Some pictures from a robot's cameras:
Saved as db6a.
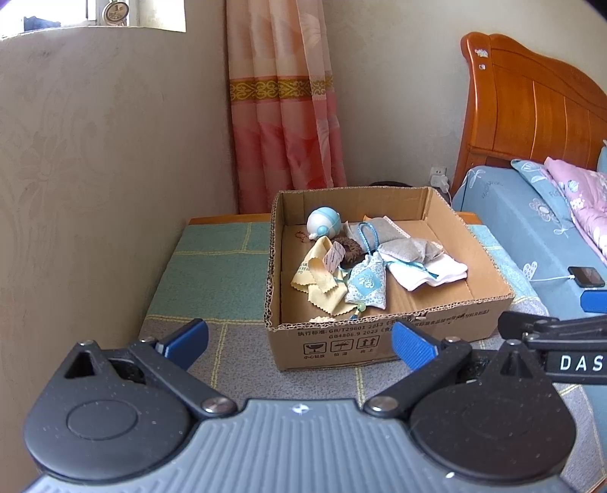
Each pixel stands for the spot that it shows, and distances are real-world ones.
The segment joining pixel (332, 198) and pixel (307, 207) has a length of 4.0 cm.
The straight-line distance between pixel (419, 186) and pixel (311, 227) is 109.0 cm.
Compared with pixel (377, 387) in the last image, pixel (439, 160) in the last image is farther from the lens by 93.1 cm.
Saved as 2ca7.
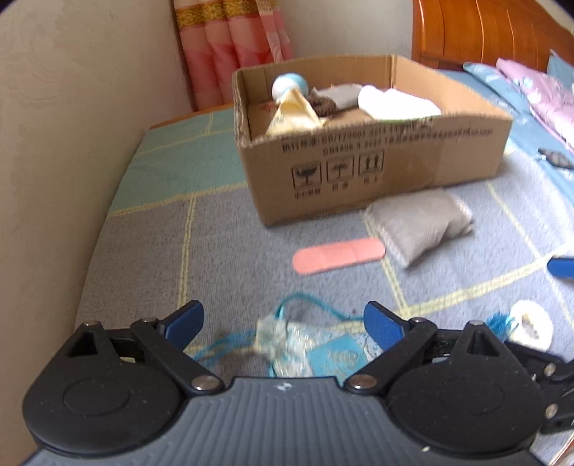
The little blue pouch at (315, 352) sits 12.1 cm from the camera.
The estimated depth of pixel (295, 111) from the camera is 23.7 cm.
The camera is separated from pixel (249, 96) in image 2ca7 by 33.9 cm.
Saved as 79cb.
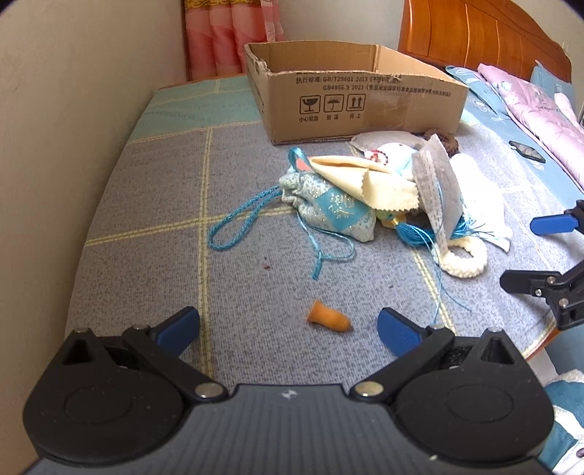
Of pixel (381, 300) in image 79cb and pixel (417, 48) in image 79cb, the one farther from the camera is pixel (417, 48) in image 79cb.
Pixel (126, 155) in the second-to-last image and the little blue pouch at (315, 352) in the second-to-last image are 36.0 cm apart.
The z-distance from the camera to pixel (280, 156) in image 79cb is 24.8 cm.
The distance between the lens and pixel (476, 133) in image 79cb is 31.3 cm.
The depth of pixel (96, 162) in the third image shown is 22.7 cm.
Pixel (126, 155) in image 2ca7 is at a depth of 32.3 cm.
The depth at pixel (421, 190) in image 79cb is 15.3 cm.
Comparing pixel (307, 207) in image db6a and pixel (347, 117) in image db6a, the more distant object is pixel (347, 117) in image db6a.
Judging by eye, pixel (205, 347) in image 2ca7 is 15.4 cm from the camera.
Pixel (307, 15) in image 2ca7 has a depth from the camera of 81.3 cm.
